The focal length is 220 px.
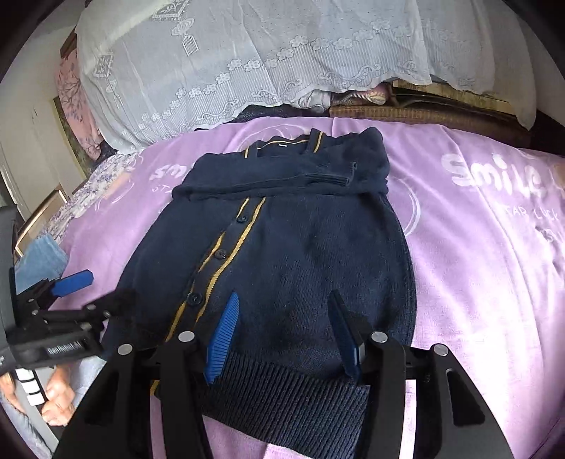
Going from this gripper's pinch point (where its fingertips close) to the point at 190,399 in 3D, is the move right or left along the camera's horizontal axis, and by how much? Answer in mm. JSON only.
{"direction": "left", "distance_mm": 29}

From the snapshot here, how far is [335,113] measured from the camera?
1.707 feet

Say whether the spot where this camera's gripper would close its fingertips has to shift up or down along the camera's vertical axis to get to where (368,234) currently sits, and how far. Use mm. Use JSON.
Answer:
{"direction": "up", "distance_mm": 41}

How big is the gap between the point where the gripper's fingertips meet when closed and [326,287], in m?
0.06

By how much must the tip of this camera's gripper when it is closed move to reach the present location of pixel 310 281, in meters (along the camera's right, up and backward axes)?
(0.020, 0.001, -0.052)

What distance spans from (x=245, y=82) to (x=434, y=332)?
74.4cm

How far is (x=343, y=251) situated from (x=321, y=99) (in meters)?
0.53

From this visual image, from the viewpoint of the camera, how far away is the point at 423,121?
1.451 ft

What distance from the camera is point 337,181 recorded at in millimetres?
259

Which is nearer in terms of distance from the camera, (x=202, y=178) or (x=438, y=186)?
(x=438, y=186)

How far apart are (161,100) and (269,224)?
790 mm

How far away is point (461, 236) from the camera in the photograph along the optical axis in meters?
0.18

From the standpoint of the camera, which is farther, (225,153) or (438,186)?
(225,153)

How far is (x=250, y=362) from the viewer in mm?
131

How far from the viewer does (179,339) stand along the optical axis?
0.245 feet

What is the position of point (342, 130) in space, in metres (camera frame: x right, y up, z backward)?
(0.108, 0.204, -0.367)

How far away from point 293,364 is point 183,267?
0.518ft

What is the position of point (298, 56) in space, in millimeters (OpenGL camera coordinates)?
(36, 506, -449)

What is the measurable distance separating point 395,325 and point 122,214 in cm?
49.8

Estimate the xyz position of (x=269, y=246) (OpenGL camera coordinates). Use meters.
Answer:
(-0.016, -0.007, -0.215)

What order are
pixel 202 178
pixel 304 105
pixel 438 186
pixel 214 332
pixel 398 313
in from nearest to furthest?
pixel 214 332 → pixel 398 313 → pixel 438 186 → pixel 202 178 → pixel 304 105

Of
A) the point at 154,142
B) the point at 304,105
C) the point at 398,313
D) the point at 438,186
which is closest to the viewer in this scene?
the point at 398,313

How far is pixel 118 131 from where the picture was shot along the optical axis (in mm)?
732

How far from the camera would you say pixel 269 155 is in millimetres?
368

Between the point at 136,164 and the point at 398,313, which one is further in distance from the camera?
the point at 136,164

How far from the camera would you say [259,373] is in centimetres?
12.4

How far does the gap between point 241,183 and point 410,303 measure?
10.06 inches
